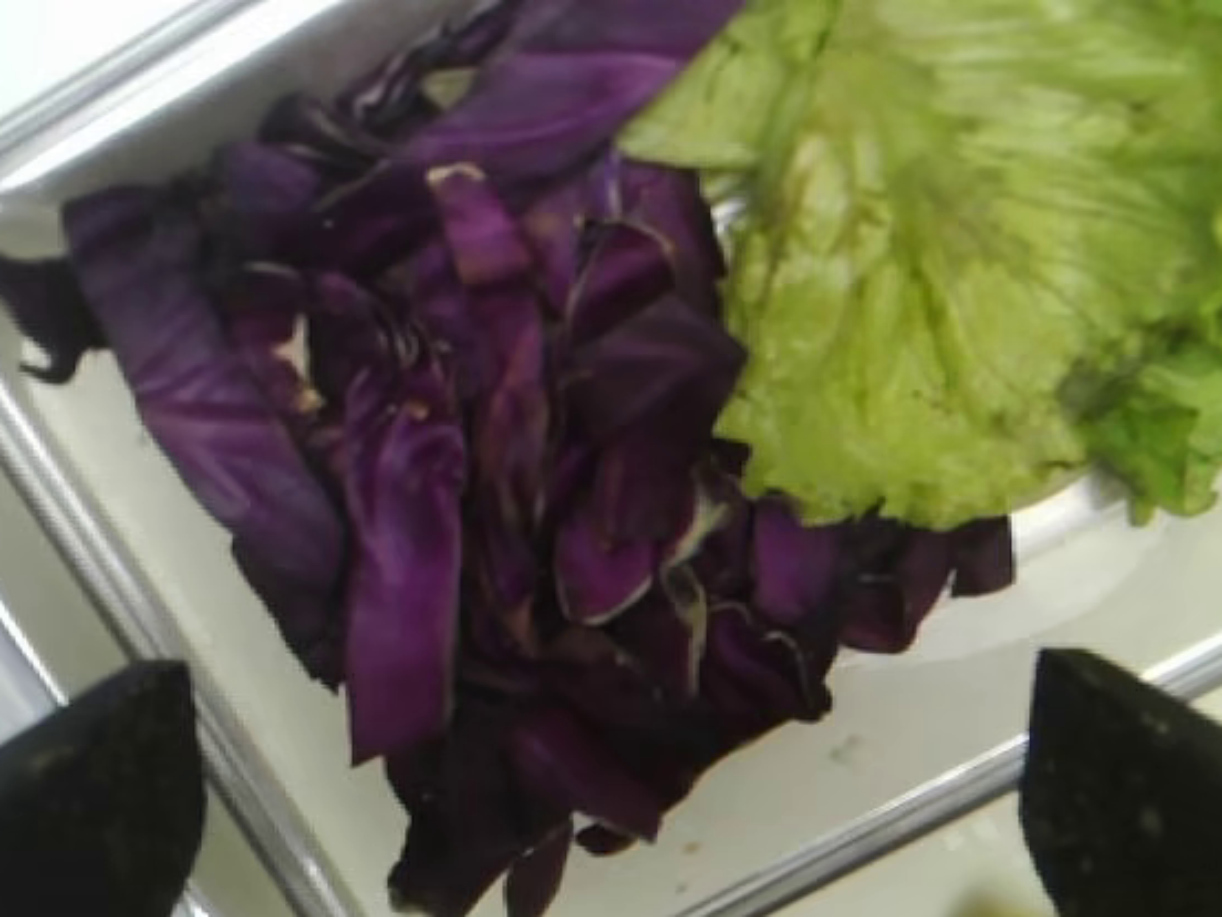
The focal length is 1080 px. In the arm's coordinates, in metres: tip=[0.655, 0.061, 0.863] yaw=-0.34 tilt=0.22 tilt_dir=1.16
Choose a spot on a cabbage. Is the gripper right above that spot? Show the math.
Cabbage: at (496, 552)
Spot straight below the gripper: (606, 612)
Offset right in the image: about -0.017 m
Offset up in the image: about 0.012 m
Image right, in the arm's axes = (cos(yaw), sin(yaw)) = (cos(-0.34), sin(-0.34)) = (0.943, -0.333)
Image up, in the arm's axes = (-sin(yaw), cos(yaw)) = (0.333, 0.943)
Move = offset right * image right + offset up * image up = -0.017 * (0.943, -0.333) + 0.012 * (0.333, 0.943) = (-0.012, 0.017) m
New position = tip + move = (0.655, 0.061) + (-0.012, 0.017) = (0.643, 0.078) m
Length of the move = sqrt((-0.012)^2 + 0.017^2) = 0.021 m
Lined up (within 0.02 m)? 0.021 >= 0.02, so no
